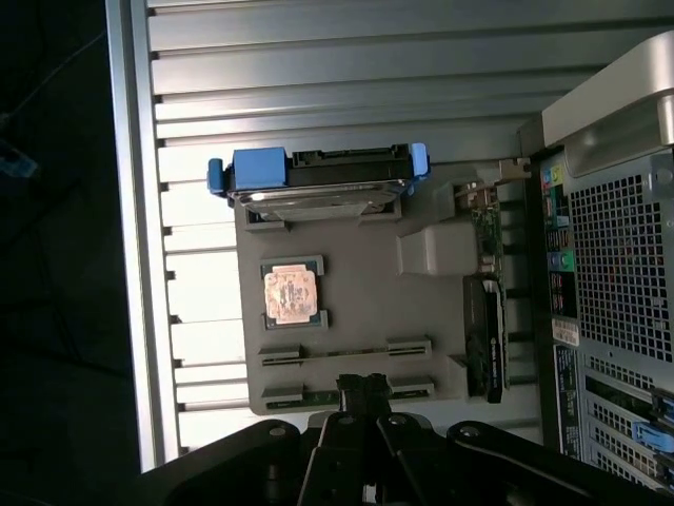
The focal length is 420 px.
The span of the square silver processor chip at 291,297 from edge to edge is 42 millimeters.
